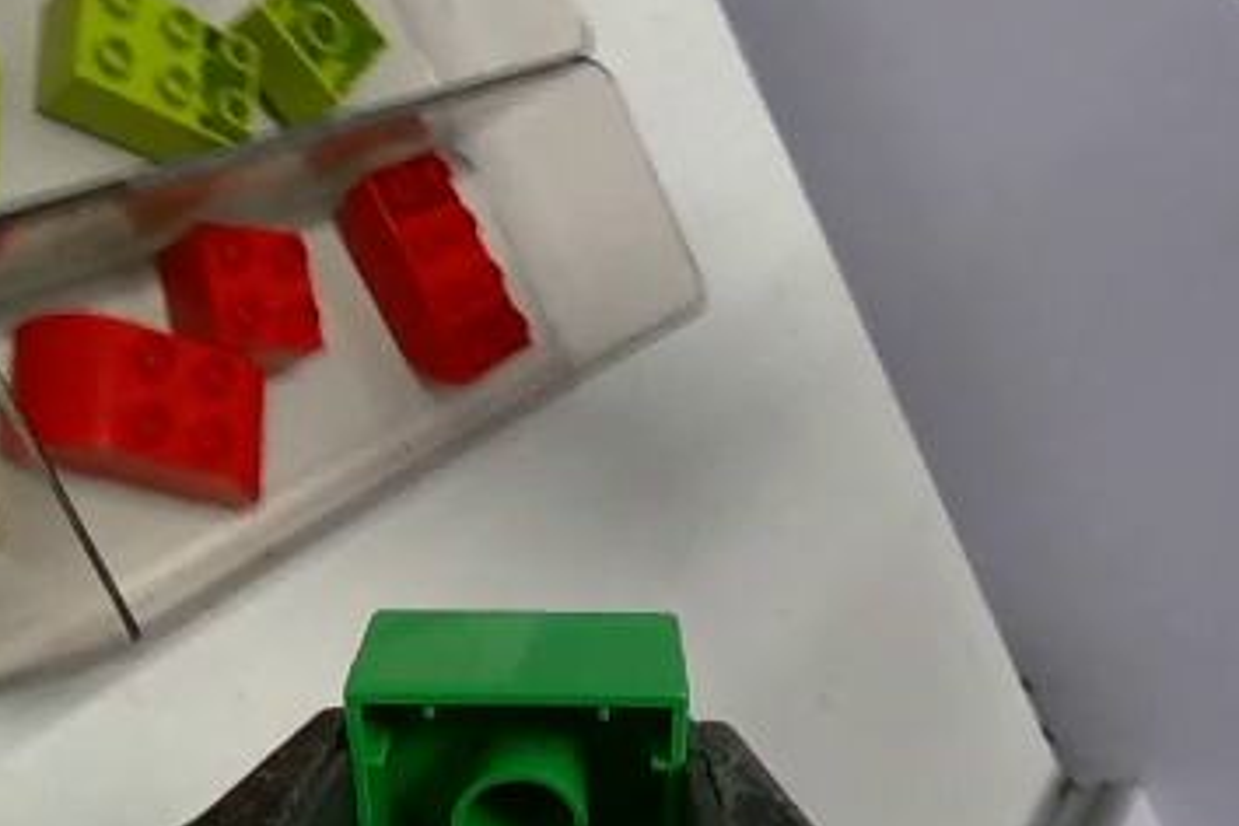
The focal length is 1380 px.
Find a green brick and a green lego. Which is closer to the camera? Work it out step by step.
Green brick: pixel (138, 75), depth ≈ 32.2 cm
Green lego: pixel (519, 740), depth ≈ 13.2 cm
Depths: 13.2 < 32.2
Answer: green lego
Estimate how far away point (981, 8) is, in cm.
56.5
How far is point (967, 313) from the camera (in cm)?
62.8
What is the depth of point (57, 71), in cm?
31.8
